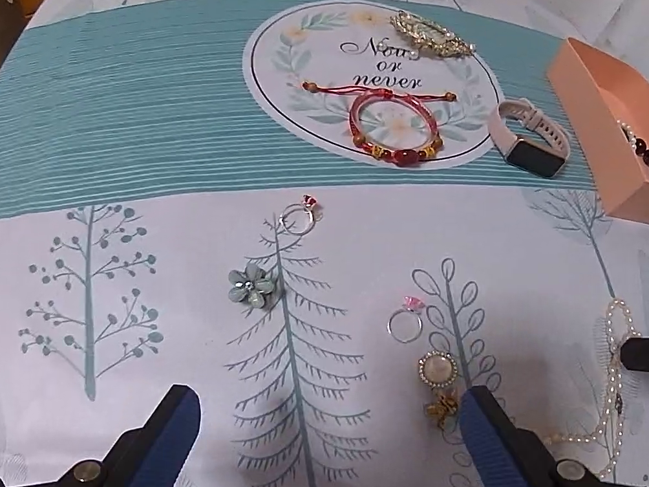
<question>If the image were mirrored left-to-right, which side would the flower brooch at (251, 284) be on relative to the pearl earring, right or left?</question>
<answer>Right.</answer>
<question>Measuring each object's horizontal distance from the right edge of the image, which is closer, the flower brooch at (251, 284) or the gold brooch at (431, 35)?</question>
<answer>The gold brooch.</answer>
<question>If you set aside whichever of the pearl earring and the gold brooch at (431, 35) is farther from the camera, is the gold brooch at (431, 35) what remains?</question>
<answer>No.</answer>
<question>If the picture were mirrored top-to-bottom, would the gold brooch at (431, 35) then sit nearer the bottom edge than the flower brooch at (251, 284)?</question>
<answer>Yes.</answer>
<question>Printing this photo line by line beginning at the top, would the flower brooch at (251, 284) start printing later than the pearl earring?</question>
<answer>No.</answer>
<question>Is it correct to say that the flower brooch at (251, 284) sits nearer to the camera than the gold brooch at (431, 35)?</question>
<answer>Yes.</answer>
